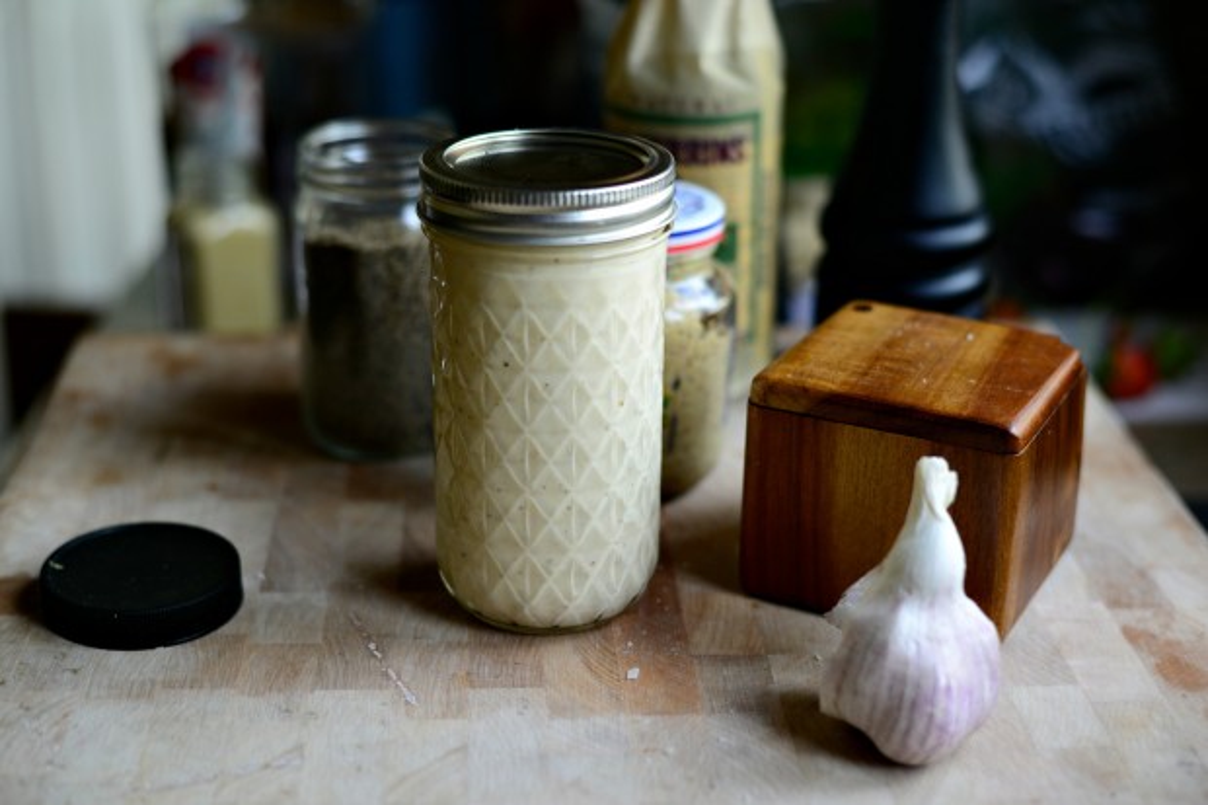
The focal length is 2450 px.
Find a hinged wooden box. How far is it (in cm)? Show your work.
Pixel: (897, 420)
Edge pixels: (745, 486), (1080, 420)
Size in pixels = √((1080 - 745)² + (486 - 420)²) = 341 px
True size ≈ 10.2 cm
Depth = focal length · true size / size in pixels = 2450 · 10.2 / 341 = 73.3 cm
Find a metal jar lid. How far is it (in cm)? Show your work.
Pixel: (548, 186)
Edge pixels: (423, 186), (673, 188)
Size in pixels = √((673 - 423)² + (188 - 186)²) = 250 px
True size ≈ 7.0 cm
Depth = focal length · true size / size in pixels = 2450 · 7.0 / 250 = 68.6 cm
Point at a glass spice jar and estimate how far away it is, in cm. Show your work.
Pixel: (548, 371)
Edge pixels: (548, 129), (548, 628)
Size in pixels = 628 - 129 = 499 px
True size ≈ 14.4 cm
Depth = focal length · true size / size in pixels = 2450 · 14.4 / 499 = 70.7 cm
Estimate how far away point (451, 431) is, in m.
0.723
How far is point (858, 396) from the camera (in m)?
0.718
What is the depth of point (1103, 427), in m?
0.886
